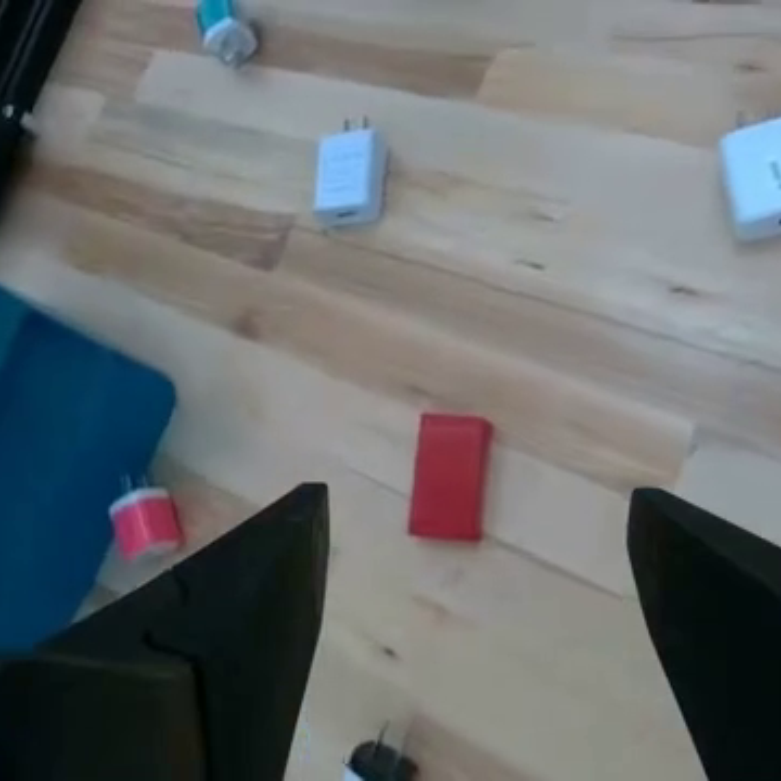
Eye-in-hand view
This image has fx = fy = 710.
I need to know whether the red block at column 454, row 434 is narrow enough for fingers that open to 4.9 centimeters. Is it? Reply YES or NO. YES
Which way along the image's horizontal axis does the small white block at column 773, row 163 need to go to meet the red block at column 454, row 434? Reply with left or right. left
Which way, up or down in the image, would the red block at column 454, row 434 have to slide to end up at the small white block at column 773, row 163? up
